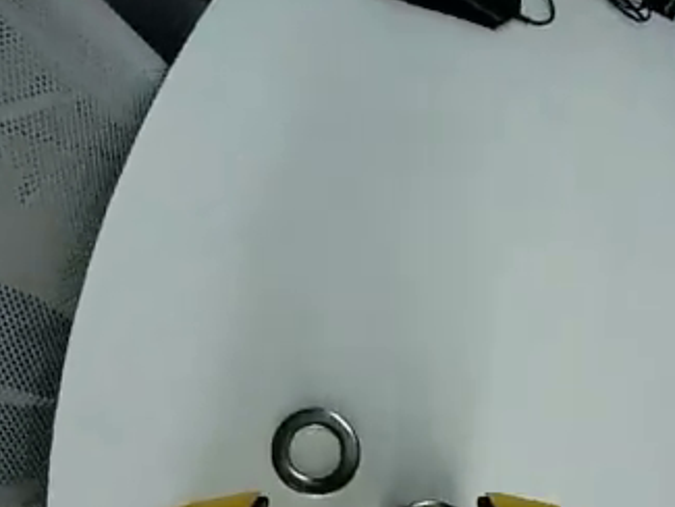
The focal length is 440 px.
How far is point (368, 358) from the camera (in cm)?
18.8
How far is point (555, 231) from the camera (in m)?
0.20
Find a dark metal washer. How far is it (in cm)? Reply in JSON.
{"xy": [308, 418], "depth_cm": 17.9}
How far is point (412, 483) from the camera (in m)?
0.17
